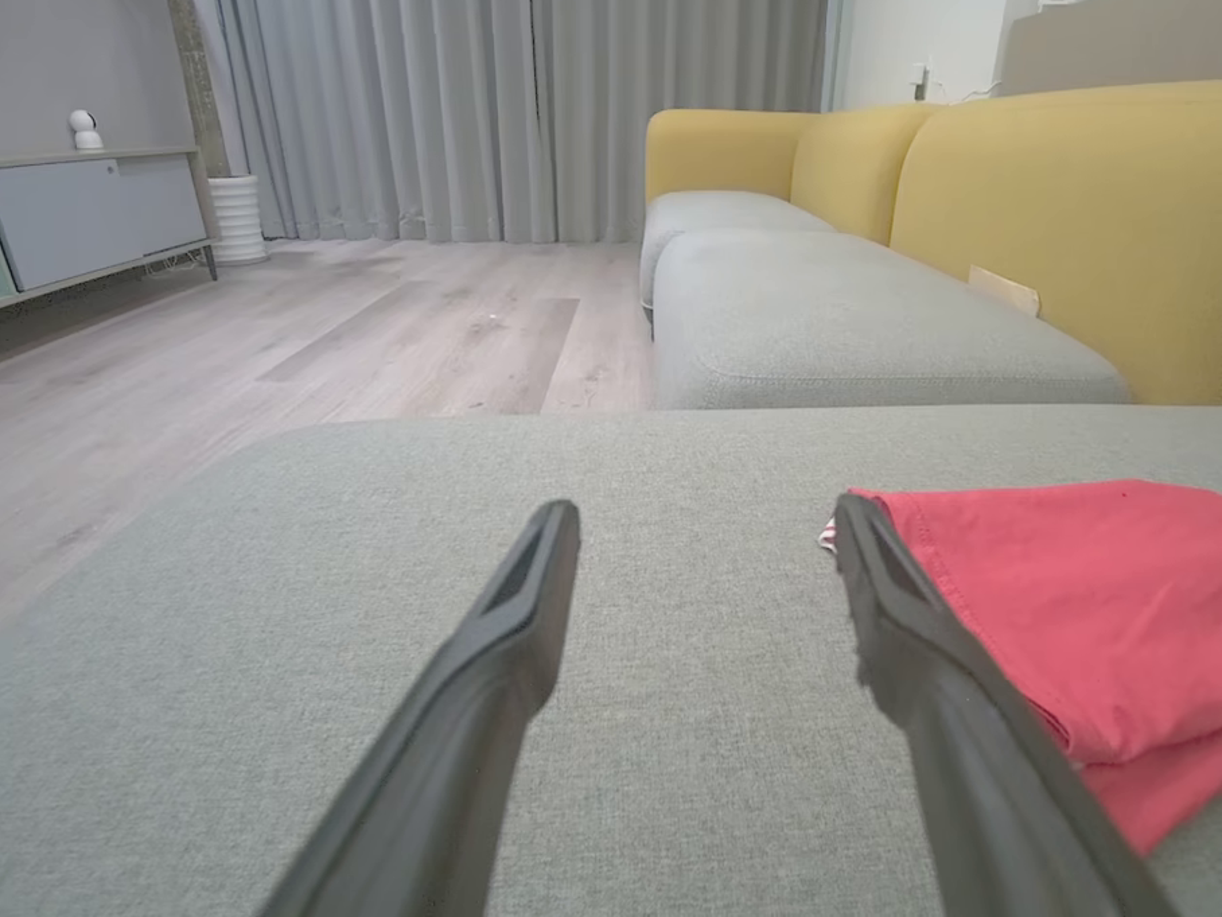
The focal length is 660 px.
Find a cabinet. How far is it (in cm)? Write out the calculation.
Position in the image: (92, 209)
Opposite edges: (82, 159), (107, 267)
Size in the image = √((107 - 82)² + (267 - 159)²) = 111 px
True size ≈ 32.0 cm
Distance = focal length · true size / size in the image = 660 · 32.0 / 111 = 190.3 cm
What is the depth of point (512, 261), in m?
3.14
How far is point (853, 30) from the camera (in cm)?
290.4
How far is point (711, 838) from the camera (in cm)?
21.2
